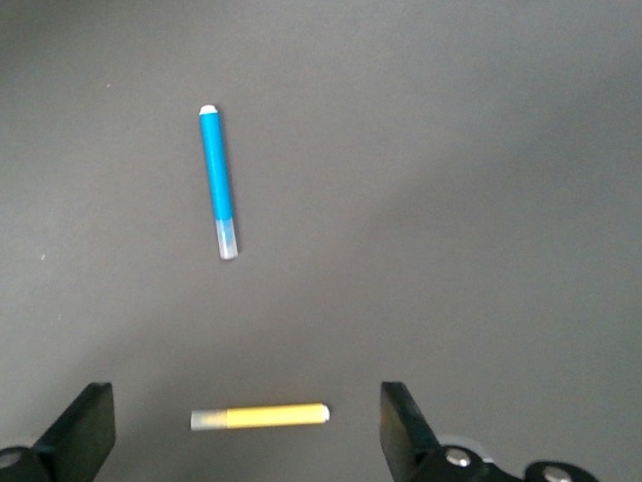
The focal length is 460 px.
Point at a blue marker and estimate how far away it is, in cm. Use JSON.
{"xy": [209, 114], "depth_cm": 38.8}
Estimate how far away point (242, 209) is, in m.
0.412
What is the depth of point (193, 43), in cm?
38.7
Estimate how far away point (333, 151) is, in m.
0.404
